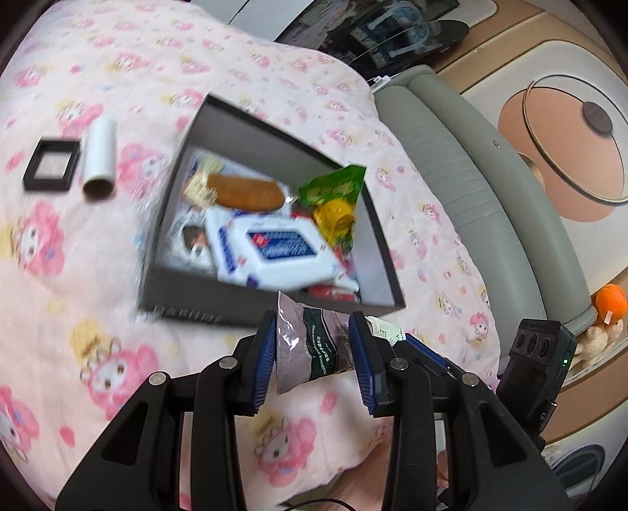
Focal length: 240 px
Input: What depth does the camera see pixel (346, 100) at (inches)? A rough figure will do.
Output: Its depth is about 32in.
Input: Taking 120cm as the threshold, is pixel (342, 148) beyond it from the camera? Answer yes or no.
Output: No.
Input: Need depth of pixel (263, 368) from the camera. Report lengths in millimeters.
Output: Maybe 80mm.
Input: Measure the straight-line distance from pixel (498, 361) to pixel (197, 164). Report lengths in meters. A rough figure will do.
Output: 0.85m or so.
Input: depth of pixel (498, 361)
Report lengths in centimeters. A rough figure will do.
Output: About 51cm.
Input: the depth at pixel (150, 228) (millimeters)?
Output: That's 210mm.
